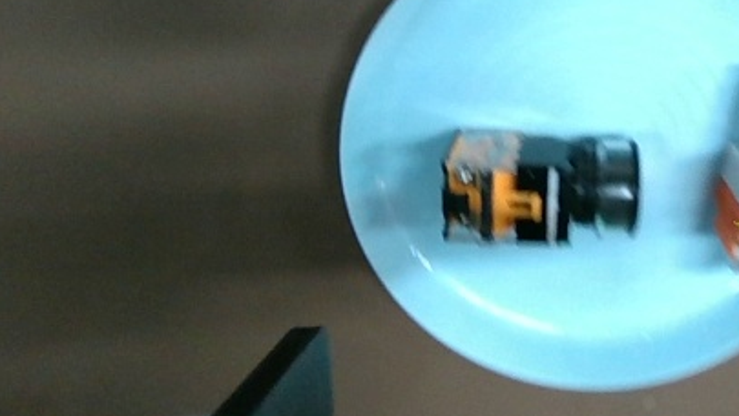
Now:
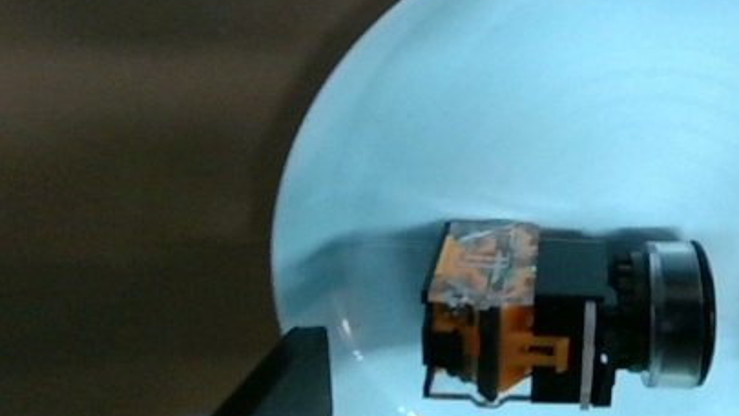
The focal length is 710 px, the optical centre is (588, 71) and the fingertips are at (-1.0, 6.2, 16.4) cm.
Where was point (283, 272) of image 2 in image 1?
[347, 164]
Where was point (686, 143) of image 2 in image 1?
[626, 72]
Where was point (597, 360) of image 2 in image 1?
[559, 210]
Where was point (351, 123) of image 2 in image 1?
[391, 60]
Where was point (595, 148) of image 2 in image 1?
[562, 76]
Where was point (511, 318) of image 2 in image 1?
[501, 181]
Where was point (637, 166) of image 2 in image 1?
[592, 89]
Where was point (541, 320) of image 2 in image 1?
[521, 183]
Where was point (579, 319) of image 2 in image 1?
[546, 180]
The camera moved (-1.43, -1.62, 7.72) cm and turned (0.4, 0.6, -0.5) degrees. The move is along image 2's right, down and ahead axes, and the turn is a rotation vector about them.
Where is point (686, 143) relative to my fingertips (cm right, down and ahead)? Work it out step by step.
Match in image 1: (626, 72)
Lens distortion: small
Without the rotation = (626, 72) rotated by (-0.4, -0.6, 0.5) degrees = (619, 77)
Shift in x = 619 - 686 = -67 px
Pixels from centre = 619 - 588 = 31 px
Depth = (focal length · move right - pixels from centre · move ahead) / shift = (710 · (-1.43) - 31 · 7.72) / (-67) = (-1015.3 - 239.32) / (-67) = -1254.62 / (-67) = 18.7 cm
Right of the camera = (x - centre x) · depth / focal length = (686 - 588) · 18.7 / 710 = 2.6 cm
Down from the camera = (y - centre y) · depth / focal length = (143 - 71) · 18.7 / 710 = 1.9 cm
From the fingertips = (right, down, depth) - fingertips = (2.6, 1.9, 18.7) - (-1.0, 6.2, 16.4) = (3.6, -4.3, 2.3) cm
If I closed now, would that point be between the fingertips? no
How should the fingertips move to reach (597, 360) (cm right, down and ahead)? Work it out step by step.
Match in image 1: (559, 210)
Lens distortion: small
Without the rotation = (559, 210) rotated by (-0.4, -0.6, 0.5) degrees = (550, 215)
Shift in y = 215 - 360 = -145 px
Pixels from centre = 215 - 71 = 144 px
Depth = (focal length · move down - pixels from centre · move ahead) / shift = (710 · (-1.62) - 144 · 7.72) / (-145) = (-1150.2 - 1111.68) / (-145) = -2261.88 / (-145) = 15.6 cm
Right of the camera = (x - centre x) · depth / focal length = (597 - 588) · 15.6 / 710 = 0.2 cm
Down from the camera = (y - centre y) · depth / focal length = (360 - 71) · 15.6 / 710 = 6.3 cm
From the fingertips = (right, down, depth) - fingertips = (0.2, 6.3, 15.6) - (-1.0, 6.2, 16.4) = (1.2, 0.1, -0.8) cm
If I closed now, would that point be between the fingertips? yes
